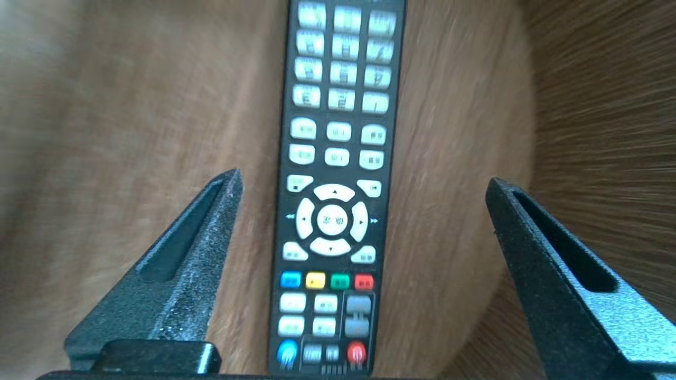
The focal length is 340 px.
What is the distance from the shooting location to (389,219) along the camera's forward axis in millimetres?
166

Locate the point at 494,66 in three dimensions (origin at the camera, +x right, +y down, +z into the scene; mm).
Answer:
(79, -64, 170)

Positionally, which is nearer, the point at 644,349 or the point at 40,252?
the point at 644,349

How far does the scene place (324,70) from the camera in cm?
14.3

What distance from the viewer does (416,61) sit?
0.539 ft

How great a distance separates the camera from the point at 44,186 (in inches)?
5.91

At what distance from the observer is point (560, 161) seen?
15.6 cm

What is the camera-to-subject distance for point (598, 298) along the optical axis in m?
0.073

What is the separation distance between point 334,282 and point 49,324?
12.9 centimetres

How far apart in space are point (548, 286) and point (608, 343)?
0.067 feet

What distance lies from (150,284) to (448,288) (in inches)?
5.59

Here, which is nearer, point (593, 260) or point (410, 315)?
point (593, 260)

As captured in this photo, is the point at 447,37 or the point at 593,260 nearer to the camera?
the point at 593,260

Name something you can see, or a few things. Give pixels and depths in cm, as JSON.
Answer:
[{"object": "remote", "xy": [334, 211], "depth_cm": 14.6}]

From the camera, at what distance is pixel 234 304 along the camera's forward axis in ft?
0.523

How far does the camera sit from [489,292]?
0.175 m

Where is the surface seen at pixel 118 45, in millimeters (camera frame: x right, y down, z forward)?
(-97, -66, 151)

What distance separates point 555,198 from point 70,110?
0.222 meters
